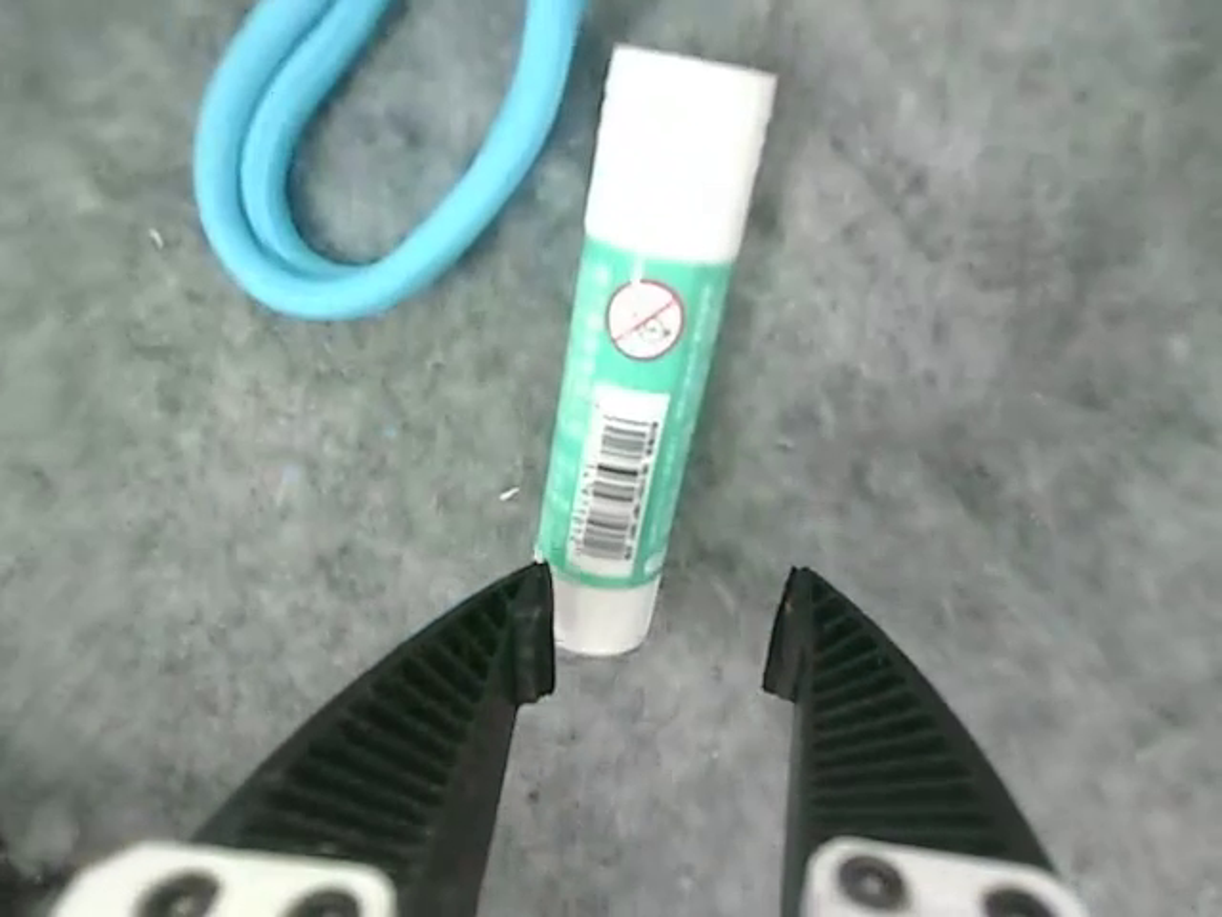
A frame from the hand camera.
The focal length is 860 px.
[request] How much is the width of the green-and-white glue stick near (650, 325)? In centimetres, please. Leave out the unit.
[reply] 1.9
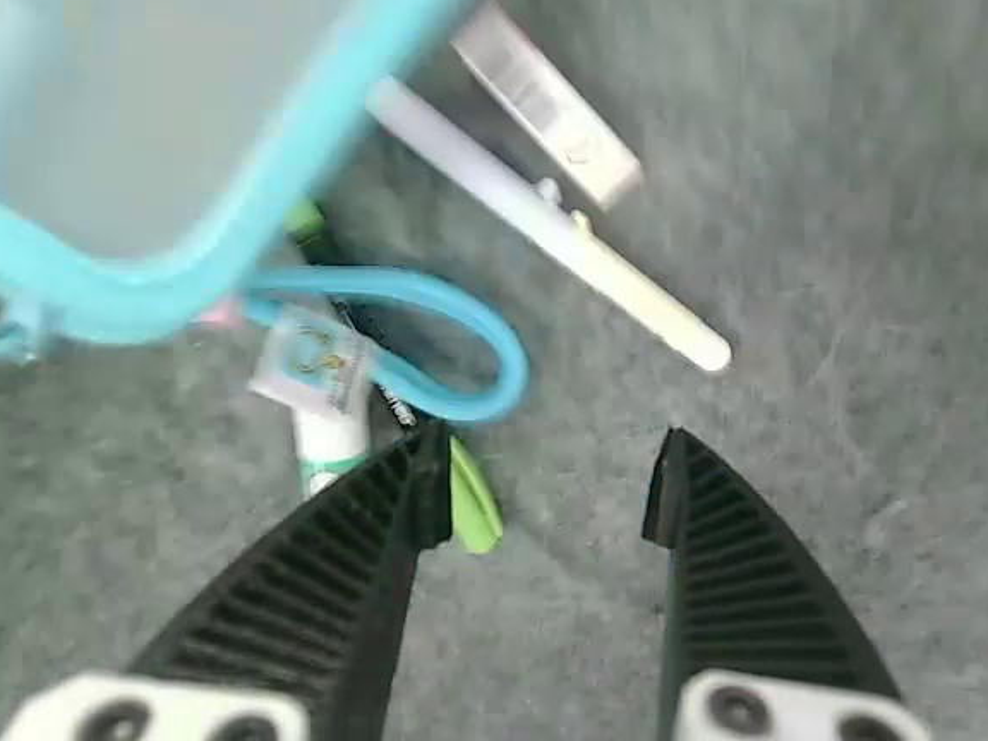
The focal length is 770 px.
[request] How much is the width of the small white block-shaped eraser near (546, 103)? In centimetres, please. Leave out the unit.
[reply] 1.8
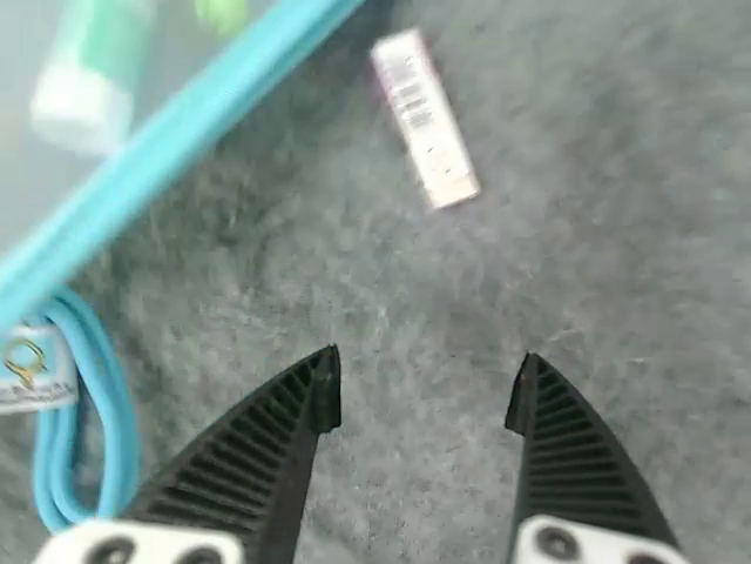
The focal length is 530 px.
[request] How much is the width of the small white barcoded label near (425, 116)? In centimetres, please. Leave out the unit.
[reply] 2.0
